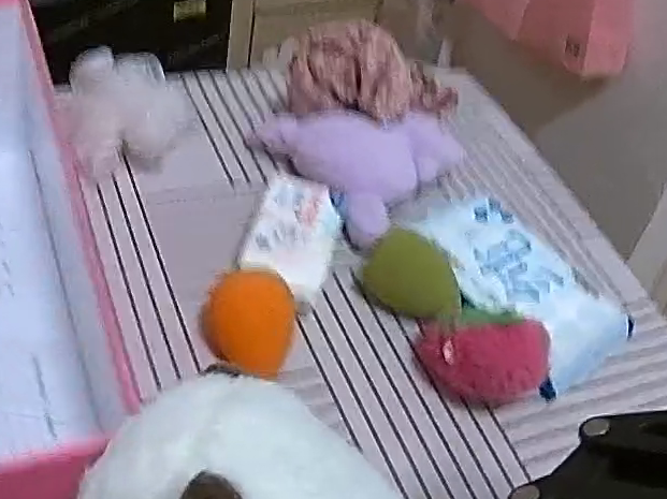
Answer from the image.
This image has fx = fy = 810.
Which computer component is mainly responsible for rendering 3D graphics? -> The graphics card (GPU)
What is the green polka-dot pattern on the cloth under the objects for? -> The cloth has no green polka dots; it is pale with dark stripes.
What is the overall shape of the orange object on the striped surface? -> Rounded, like an egg
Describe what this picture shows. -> Soft plush-like objects in several colours, white and blue packs and a scrunched pinkish item lie on a striped surface beside a pink-edged box.
